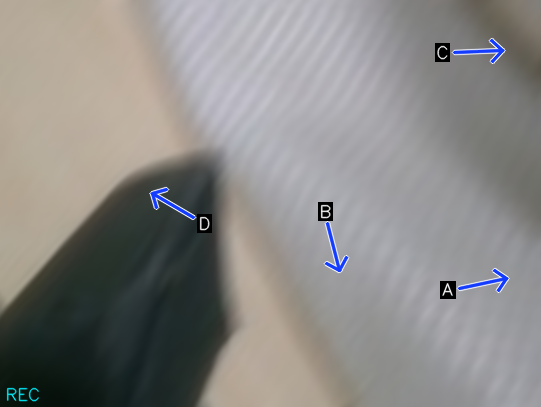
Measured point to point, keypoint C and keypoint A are 5.2 centimetres apart.
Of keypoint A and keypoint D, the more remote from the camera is keypoint A.
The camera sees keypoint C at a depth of 18.9 centimetres.
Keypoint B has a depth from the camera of 18.0 centimetres.
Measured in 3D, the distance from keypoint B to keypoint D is 9.1 centimetres.
